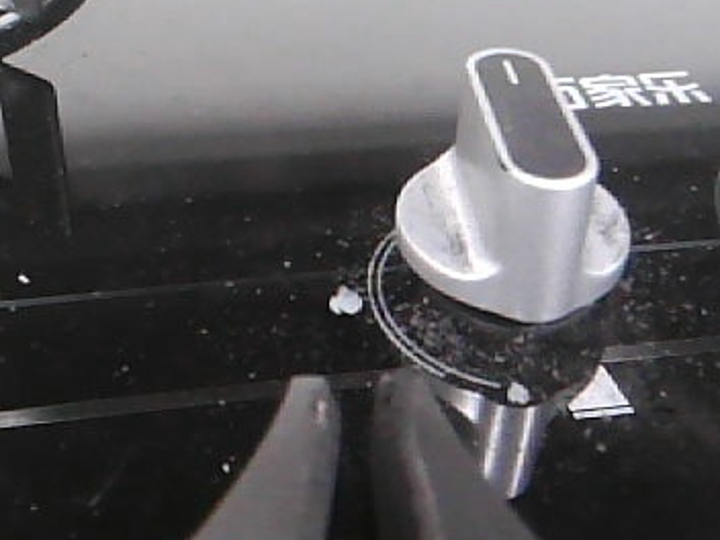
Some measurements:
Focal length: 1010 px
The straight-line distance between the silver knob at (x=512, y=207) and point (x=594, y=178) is 0.013 m.
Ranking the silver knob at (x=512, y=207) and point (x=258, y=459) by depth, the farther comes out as the silver knob at (x=512, y=207).
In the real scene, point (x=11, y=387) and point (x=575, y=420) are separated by 0.096 m, point to point.
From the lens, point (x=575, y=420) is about 0.172 m away.
